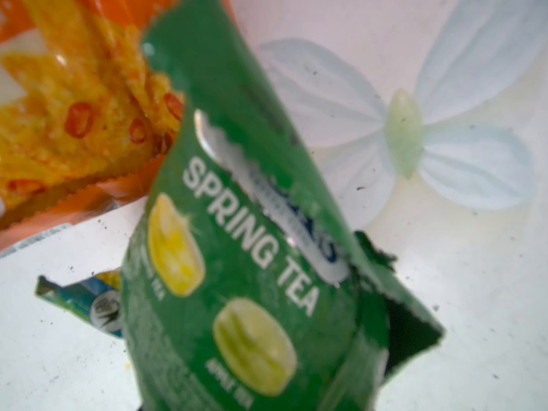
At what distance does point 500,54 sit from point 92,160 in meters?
0.144

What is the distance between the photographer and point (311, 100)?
101 millimetres

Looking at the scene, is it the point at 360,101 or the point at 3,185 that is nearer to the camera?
the point at 3,185

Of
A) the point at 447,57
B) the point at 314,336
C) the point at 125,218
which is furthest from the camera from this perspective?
the point at 125,218

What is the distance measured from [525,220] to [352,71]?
0.088 meters

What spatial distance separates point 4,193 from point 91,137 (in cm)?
2.6

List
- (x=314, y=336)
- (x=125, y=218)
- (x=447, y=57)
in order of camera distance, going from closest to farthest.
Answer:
(x=314, y=336) < (x=447, y=57) < (x=125, y=218)

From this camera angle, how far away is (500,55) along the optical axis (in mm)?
94

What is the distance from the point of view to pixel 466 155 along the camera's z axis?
3.89 inches

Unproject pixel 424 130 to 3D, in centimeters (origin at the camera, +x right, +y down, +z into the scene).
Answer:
(5.9, -2.7, 9.9)

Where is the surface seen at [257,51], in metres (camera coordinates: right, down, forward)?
(-0.008, -0.060, 0.100)

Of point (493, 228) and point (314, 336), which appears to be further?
point (493, 228)

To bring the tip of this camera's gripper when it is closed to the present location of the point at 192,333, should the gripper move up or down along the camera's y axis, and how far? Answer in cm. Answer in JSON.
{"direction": "up", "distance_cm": 3.1}

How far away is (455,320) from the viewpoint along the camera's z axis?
10.8 cm

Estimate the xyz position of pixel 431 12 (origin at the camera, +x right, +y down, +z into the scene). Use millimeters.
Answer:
(57, -66, 94)

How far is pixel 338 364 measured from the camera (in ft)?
0.151

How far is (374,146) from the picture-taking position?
101 millimetres

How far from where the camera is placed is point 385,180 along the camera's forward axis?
10.3 cm

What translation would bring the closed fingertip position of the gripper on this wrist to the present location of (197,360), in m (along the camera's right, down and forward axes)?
(-0.006, -0.027, -0.049)

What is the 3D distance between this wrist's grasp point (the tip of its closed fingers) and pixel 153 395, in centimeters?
5.1

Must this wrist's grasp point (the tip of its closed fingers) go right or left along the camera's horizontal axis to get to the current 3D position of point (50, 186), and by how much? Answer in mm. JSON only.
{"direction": "left", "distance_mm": 55}

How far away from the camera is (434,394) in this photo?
113mm

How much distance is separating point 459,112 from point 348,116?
40 millimetres

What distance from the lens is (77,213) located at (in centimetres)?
6.9

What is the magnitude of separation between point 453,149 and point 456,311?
0.066m

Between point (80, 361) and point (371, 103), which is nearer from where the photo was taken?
point (371, 103)

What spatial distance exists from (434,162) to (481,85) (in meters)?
0.029
